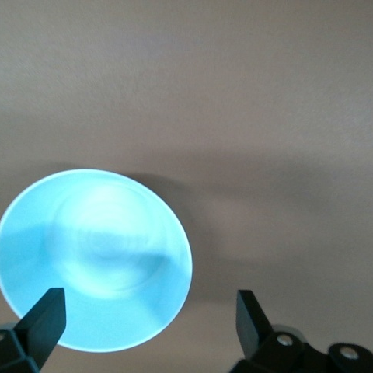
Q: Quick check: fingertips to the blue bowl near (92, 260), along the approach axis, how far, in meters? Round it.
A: About 0.06 m
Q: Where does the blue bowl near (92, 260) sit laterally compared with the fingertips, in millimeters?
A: Left: 49 mm
